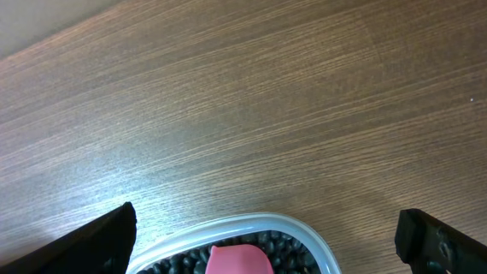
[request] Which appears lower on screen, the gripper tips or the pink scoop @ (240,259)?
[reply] the pink scoop @ (240,259)
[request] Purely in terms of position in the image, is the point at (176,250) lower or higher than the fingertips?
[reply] lower
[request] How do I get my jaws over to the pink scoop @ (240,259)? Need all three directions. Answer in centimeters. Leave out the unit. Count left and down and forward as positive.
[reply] (2.0, 9.0, 5.6)
